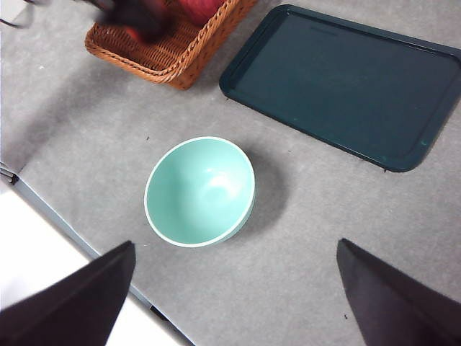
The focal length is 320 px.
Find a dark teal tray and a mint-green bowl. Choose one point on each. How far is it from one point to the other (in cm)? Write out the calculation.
Dark teal tray: pixel (373, 91), depth ≈ 37.5 cm
Mint-green bowl: pixel (199, 196), depth ≈ 38.6 cm
Gap across the image ≈ 23.5 cm
Depth gap = 38.6 - 37.5 = 1.1 cm
Distance = √(gap across the image² + depth gap²) = √(23.5² + 1.1²) = 23.5 cm
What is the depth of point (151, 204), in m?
0.341
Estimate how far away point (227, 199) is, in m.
0.378
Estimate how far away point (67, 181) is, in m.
0.460
